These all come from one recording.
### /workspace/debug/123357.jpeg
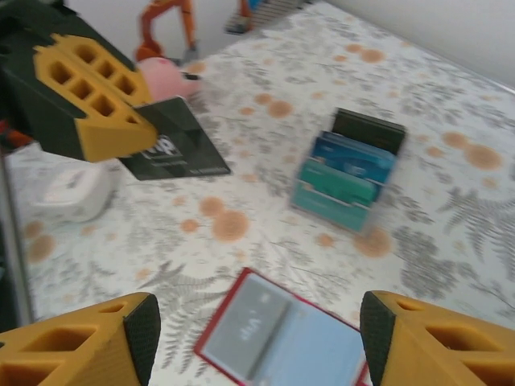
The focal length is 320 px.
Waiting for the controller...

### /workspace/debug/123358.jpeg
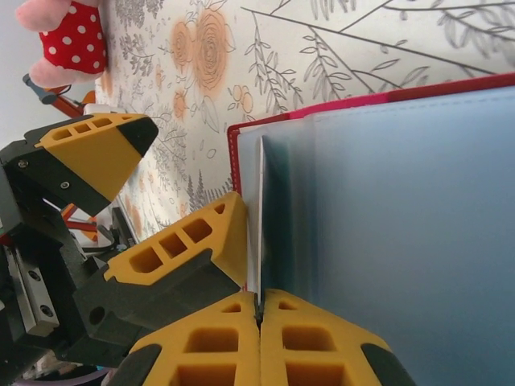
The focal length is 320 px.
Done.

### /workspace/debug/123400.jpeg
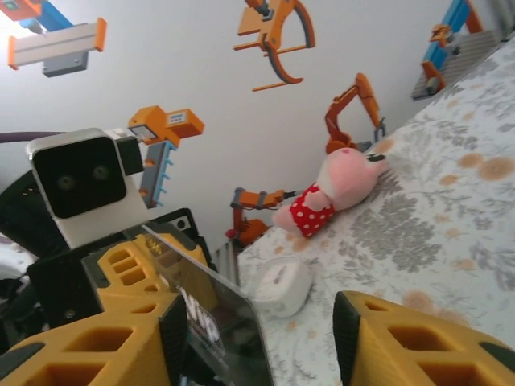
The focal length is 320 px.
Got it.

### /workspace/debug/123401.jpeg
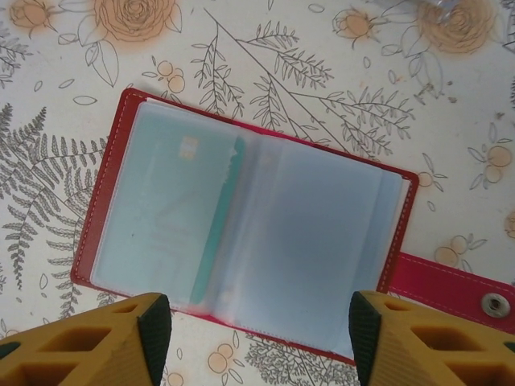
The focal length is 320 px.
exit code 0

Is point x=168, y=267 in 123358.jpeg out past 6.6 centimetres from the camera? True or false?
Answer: True.
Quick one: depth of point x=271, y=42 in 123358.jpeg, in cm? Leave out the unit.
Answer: 13.3
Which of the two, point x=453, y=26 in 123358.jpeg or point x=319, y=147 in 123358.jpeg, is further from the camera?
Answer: point x=319, y=147 in 123358.jpeg
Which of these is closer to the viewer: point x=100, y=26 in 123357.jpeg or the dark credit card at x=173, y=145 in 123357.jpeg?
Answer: dark credit card at x=173, y=145 in 123357.jpeg
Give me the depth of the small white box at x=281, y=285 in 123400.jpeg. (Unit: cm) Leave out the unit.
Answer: 46.5
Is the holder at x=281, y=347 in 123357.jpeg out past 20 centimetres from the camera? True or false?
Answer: True.
